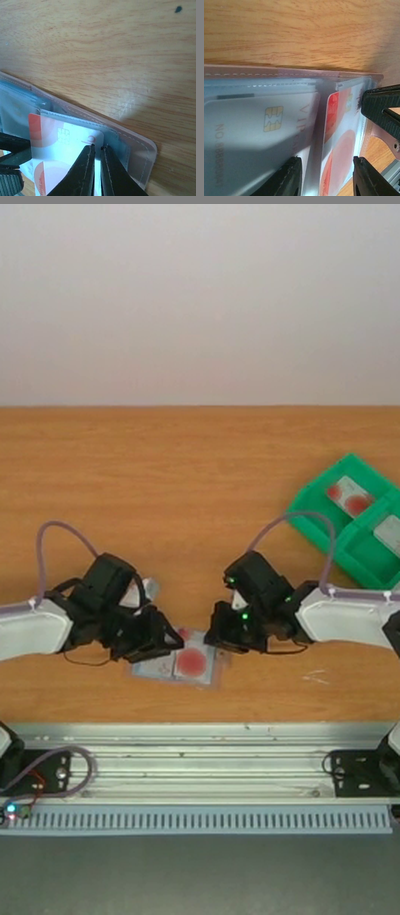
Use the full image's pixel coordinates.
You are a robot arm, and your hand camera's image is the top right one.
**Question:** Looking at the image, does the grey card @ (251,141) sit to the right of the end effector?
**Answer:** No.

